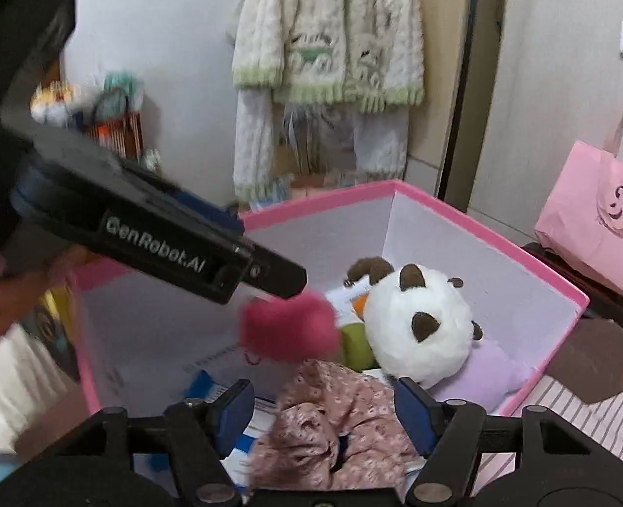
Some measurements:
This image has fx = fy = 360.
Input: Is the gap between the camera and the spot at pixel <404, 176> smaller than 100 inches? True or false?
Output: True
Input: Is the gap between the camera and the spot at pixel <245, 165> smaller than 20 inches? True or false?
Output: False
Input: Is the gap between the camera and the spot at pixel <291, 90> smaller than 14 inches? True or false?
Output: False
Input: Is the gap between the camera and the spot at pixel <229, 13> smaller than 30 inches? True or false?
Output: False
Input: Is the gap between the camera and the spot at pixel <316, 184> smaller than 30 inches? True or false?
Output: False
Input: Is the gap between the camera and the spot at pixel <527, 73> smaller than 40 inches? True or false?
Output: True
